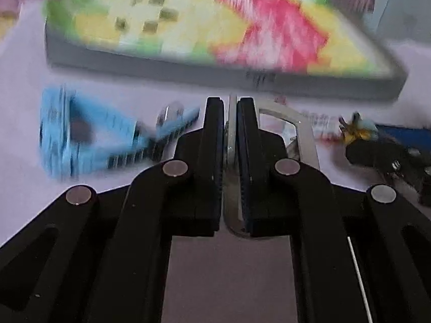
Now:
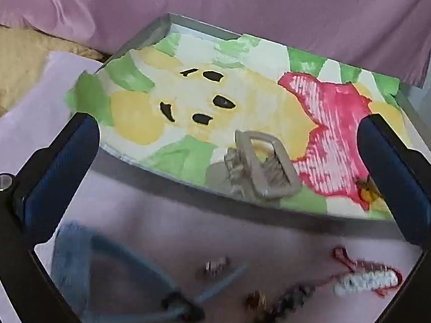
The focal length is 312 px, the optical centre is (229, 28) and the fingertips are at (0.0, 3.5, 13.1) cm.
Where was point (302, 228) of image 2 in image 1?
[242, 87]
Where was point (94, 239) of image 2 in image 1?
[71, 100]
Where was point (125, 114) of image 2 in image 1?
[88, 29]
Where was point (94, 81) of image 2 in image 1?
[61, 6]
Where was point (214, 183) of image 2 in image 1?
[164, 59]
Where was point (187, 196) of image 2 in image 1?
[144, 71]
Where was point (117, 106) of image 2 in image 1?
[81, 25]
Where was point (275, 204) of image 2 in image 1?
[215, 65]
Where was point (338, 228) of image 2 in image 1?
[271, 81]
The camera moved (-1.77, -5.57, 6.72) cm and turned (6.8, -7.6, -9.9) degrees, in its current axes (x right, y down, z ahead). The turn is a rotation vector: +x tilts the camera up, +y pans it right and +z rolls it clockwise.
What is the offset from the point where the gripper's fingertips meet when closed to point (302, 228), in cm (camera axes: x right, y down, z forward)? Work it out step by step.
Same point in image 1: (242, 87)
Lens distortion: too large to triangulate
Depth by eye ≈ 18.8 cm
Right of the camera ≈ 5.3 cm
Down from the camera ≈ 14.6 cm
Offset = (right, down, depth) - fingertips = (5.3, 14.6, 18.8) - (0.0, 3.5, 13.1) = (5.3, 11.1, 5.7) cm
Would the fingertips close on that exact spot? no
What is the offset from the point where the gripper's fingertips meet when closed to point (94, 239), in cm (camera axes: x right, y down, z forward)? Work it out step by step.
Same point in image 1: (71, 100)
Lens distortion: too large to triangulate
Depth by eye ≈ 12.0 cm
Right of the camera ≈ -6.9 cm
Down from the camera ≈ 10.7 cm
Offset = (right, down, depth) - fingertips = (-6.9, 10.7, 12.0) - (0.0, 3.5, 13.1) = (-6.9, 7.2, -1.1) cm
Would the fingertips close on that exact spot? no
